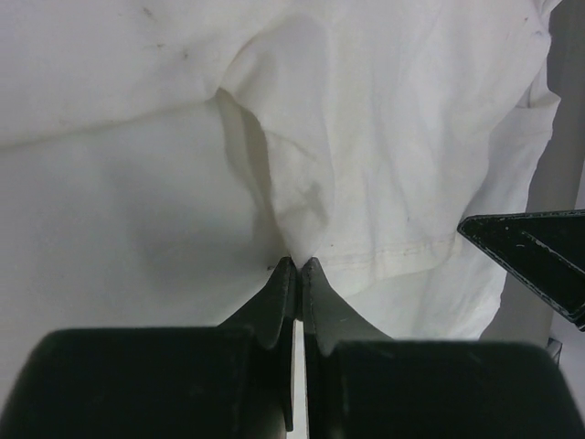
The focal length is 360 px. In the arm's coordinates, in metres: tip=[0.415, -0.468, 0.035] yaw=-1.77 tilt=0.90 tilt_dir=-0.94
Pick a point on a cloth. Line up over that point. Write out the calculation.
Cloth: at (311, 206)
Going straight down, the gripper lands at: (289, 261)
Error right in the image ≈ 0.006 m
Error up in the image ≈ 0.024 m
Image right, in the arm's axes = (cos(yaw), sin(yaw)) = (cos(-1.77), sin(-1.77)) = (-0.198, -0.980)
Image up, in the arm's axes = (-sin(yaw), cos(yaw)) = (0.980, -0.198)
Move = error right × image right + error up × image up = 0.006 × (-0.198, -0.980) + 0.024 × (0.980, -0.198) = (0.022, -0.011) m
Target = tip + move = (0.415, -0.468) + (0.022, -0.011) = (0.437, -0.479) m
Distance to move = √(0.022² + (-0.011)²) = 0.025 m
Lined up to begin with (within 0.02 m)? 0.025 ≥ 0.02, so no
